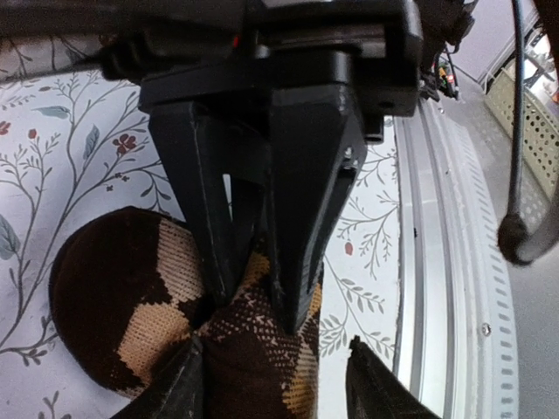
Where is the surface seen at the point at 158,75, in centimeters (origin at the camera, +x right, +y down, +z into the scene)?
(-3.8, -4.2, 8.4)

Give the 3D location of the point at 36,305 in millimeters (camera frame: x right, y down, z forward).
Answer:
(-107, 44, 97)

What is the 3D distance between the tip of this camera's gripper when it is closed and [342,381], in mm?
54

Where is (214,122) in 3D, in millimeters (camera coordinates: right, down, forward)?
(-20, -26, 90)

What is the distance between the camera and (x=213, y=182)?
0.090 m

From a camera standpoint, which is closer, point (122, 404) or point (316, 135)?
point (316, 135)

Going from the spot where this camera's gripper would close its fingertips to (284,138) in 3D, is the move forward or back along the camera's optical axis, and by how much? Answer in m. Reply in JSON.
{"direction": "back", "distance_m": 0.022}

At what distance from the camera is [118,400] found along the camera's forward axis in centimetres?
9.0

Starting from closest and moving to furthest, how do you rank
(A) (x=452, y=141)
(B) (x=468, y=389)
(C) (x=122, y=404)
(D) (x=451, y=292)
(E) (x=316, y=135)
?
1. (E) (x=316, y=135)
2. (C) (x=122, y=404)
3. (B) (x=468, y=389)
4. (D) (x=451, y=292)
5. (A) (x=452, y=141)

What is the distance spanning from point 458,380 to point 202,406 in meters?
0.153

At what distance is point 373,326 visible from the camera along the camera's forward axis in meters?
0.145

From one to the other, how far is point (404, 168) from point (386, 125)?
0.180 feet

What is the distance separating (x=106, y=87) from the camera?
0.180m

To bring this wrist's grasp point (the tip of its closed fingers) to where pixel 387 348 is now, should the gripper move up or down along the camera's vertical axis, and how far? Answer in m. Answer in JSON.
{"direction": "down", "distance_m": 0.025}

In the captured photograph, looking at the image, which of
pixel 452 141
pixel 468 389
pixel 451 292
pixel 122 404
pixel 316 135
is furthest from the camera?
pixel 452 141

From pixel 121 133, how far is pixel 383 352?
19.7cm

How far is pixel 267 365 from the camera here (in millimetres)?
81

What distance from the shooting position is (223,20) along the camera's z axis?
0.130 ft

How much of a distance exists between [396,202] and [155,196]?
0.162 meters

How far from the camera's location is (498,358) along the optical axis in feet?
0.501

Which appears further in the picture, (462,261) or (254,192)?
(462,261)

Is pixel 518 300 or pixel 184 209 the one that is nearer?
pixel 184 209

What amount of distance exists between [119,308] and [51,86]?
181mm

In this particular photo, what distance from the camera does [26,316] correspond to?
9.3cm

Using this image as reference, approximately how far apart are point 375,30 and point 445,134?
0.949 ft

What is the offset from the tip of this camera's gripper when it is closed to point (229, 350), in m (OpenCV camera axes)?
(-0.015, -0.008, -0.012)

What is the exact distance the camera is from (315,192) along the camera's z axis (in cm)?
7.5
